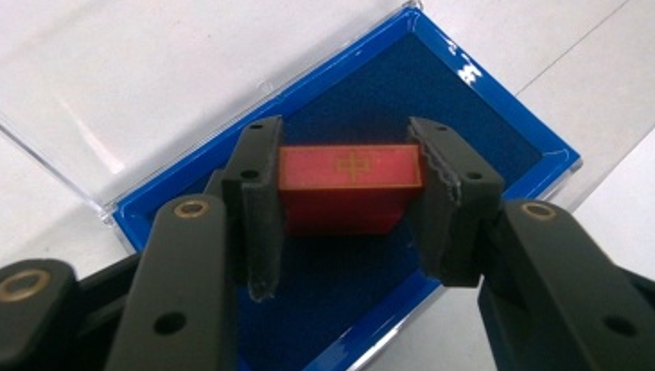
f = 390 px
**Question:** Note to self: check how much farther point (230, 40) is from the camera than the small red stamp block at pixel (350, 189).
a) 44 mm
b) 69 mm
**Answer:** b)

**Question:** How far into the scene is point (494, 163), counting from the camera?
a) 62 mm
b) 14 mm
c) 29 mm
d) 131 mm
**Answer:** d)

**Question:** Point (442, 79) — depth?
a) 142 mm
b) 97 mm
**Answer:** a)

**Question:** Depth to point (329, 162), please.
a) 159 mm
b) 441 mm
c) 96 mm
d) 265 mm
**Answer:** c)

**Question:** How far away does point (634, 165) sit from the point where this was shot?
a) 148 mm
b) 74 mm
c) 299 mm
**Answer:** a)

